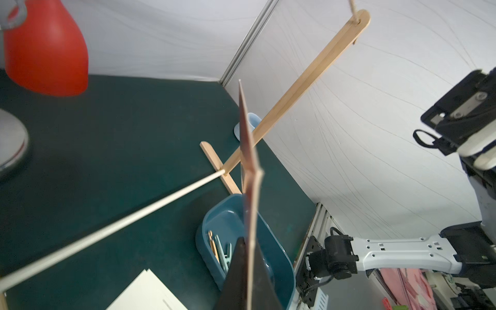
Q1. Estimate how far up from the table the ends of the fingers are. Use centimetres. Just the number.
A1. 31.0

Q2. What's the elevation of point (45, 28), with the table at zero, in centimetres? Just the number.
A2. 22.3

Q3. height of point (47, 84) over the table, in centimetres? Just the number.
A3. 15.8

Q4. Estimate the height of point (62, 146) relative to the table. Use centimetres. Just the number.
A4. 0.0

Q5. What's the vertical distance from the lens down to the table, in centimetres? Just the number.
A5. 39.4

